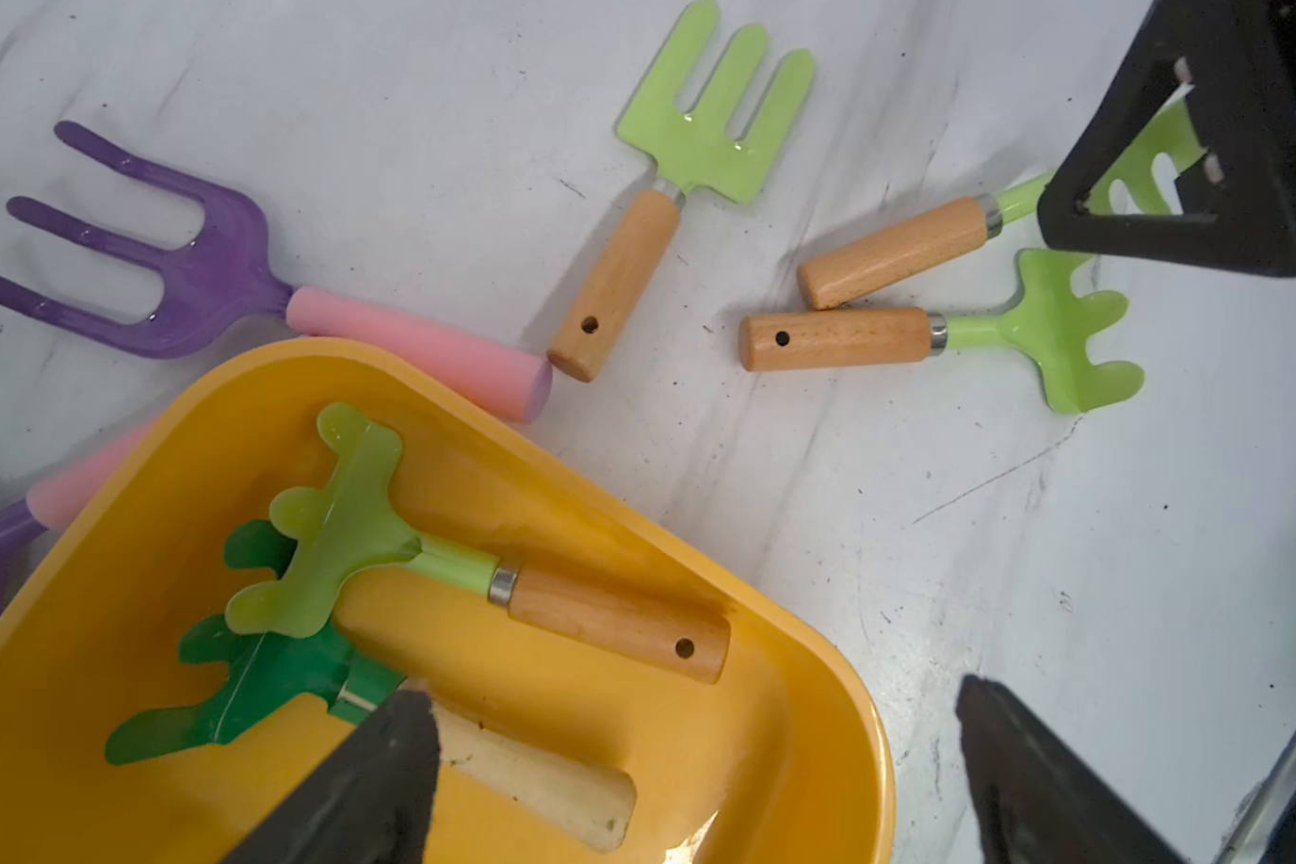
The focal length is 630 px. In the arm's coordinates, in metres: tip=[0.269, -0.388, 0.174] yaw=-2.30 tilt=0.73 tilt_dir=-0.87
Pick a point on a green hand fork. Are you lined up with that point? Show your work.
Green hand fork: pixel (690, 143)
Where the gripper would land, going straight down: (632, 604)
Error right in the image ~ 0.025 m
Error up in the image ~ 0.179 m
Image right, in the arm's axes = (cos(yaw), sin(yaw)) = (cos(-2.30), sin(-2.30)) = (-0.666, -0.746)
Image up, in the arm's axes = (-sin(yaw), cos(yaw)) = (0.746, -0.666)
Move = error right * image right + error up * image up = 0.025 * (-0.666, -0.746) + 0.179 * (0.746, -0.666) = (0.117, -0.138) m
Target = tip + move = (0.269, -0.388) + (0.117, -0.138) = (0.386, -0.526) m
Distance to move = sqrt(0.117**2 + (-0.138)**2) = 0.181 m
Lined up (within 0.02 m)? 0.181 >= 0.02, so no
